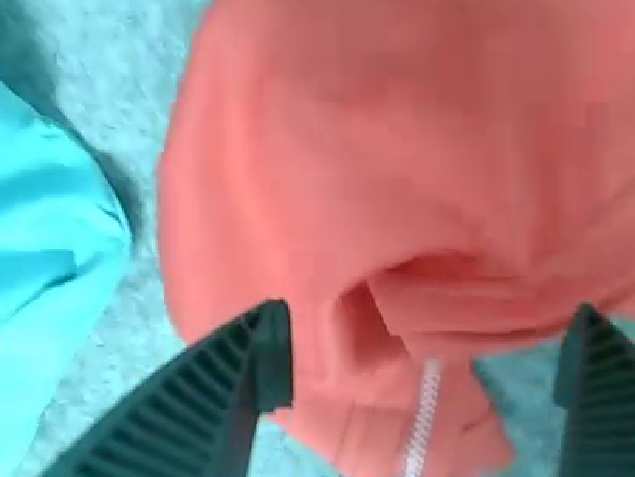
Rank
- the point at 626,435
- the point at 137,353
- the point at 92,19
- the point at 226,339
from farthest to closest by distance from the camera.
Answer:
1. the point at 137,353
2. the point at 92,19
3. the point at 226,339
4. the point at 626,435

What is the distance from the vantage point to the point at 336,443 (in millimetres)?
227

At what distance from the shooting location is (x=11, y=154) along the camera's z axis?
8.31 inches

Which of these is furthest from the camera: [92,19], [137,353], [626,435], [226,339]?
[137,353]

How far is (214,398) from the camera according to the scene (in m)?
0.104

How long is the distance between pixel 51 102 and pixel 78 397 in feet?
0.318

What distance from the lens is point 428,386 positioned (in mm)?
223

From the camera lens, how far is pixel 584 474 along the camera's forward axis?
0.287 feet

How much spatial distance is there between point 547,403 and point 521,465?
2.5cm

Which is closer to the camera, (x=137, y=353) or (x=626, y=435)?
(x=626, y=435)

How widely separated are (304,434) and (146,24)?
0.441 ft

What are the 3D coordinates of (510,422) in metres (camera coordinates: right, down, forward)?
(0.064, 0.061, 0.234)

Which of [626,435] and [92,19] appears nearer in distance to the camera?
[626,435]

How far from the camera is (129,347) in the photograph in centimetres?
23.1

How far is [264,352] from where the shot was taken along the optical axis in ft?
0.387

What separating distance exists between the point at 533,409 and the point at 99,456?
0.570 feet

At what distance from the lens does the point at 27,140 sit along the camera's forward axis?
208 millimetres

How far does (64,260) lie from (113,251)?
0.015 meters

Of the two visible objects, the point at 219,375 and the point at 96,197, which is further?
the point at 96,197

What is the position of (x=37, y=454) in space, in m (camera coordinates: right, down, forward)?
(-0.095, 0.073, 0.245)

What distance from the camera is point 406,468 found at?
0.759 feet

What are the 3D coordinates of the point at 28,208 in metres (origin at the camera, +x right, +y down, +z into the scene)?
(-0.083, -0.009, 0.205)

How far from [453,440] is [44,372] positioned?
130 mm
